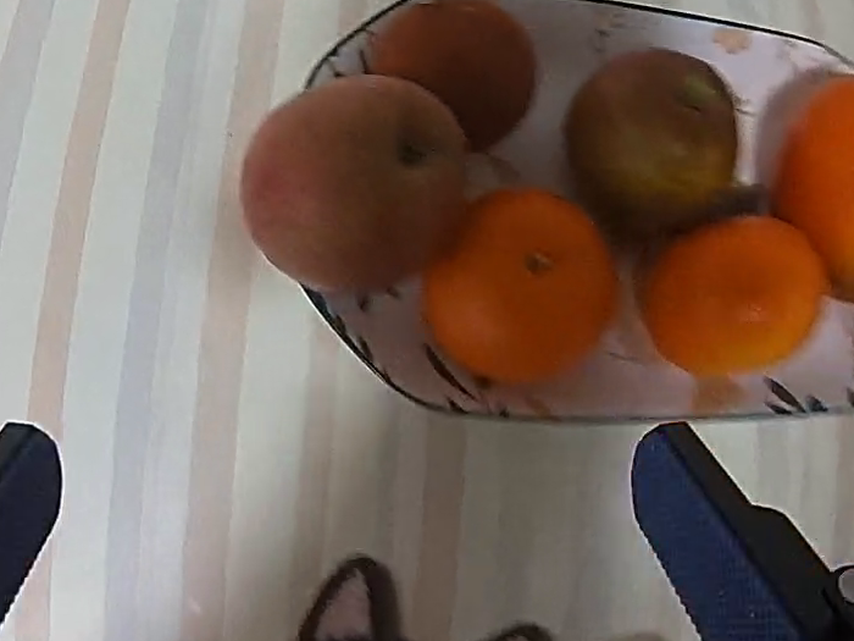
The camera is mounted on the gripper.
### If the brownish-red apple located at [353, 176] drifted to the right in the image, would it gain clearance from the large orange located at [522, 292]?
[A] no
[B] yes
[A]

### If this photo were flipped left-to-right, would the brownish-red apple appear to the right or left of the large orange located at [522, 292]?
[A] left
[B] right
[B]

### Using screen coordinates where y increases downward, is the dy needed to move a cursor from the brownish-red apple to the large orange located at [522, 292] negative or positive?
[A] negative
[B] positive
[B]

